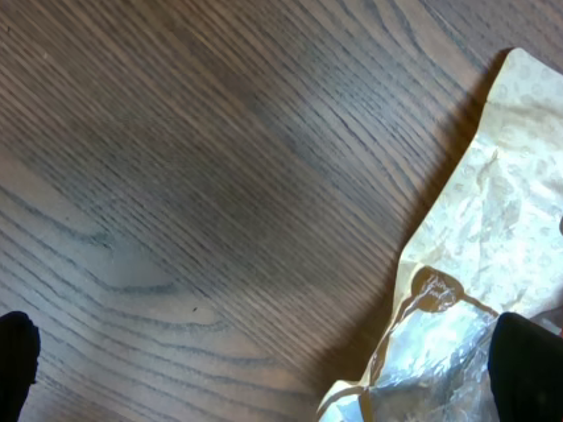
> Please find the distance between the snack pouch near (555, 205) and the gripper's fingertips. Measure in meters.
Looks like 0.143 m.
